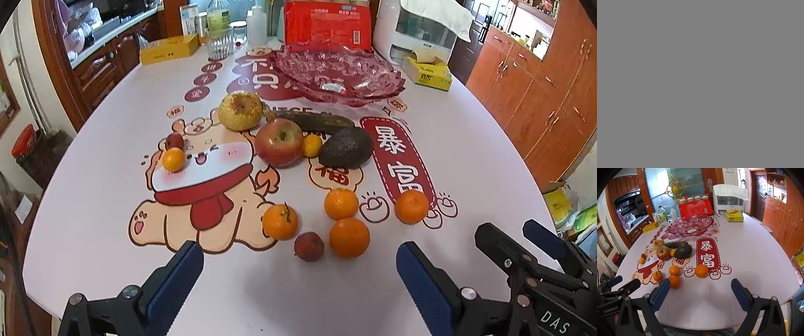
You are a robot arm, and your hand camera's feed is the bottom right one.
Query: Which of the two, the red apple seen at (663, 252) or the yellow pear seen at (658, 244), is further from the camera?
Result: the yellow pear
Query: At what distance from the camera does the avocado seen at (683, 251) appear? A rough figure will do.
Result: about 0.31 metres
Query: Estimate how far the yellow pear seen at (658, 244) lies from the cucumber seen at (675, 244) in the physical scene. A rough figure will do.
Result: about 0.10 metres
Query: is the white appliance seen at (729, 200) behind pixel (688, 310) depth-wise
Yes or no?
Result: yes
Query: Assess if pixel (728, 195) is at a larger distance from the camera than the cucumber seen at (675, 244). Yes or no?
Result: yes
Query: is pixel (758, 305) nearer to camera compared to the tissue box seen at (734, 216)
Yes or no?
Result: yes
